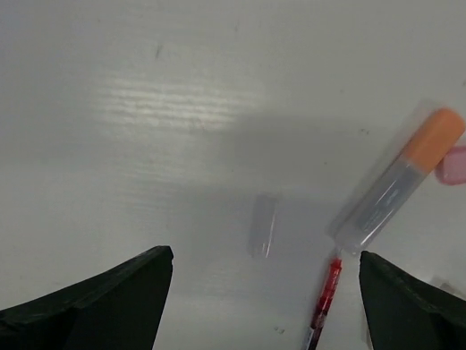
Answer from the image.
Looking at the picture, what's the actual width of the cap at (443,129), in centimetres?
Approx. 2.5 cm
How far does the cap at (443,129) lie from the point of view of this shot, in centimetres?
Approx. 24.0 cm
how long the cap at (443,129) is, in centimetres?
Approx. 4.7 cm
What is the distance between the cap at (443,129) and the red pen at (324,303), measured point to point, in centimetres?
Approx. 15.2 cm
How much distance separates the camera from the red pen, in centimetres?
Approx. 27.1 cm
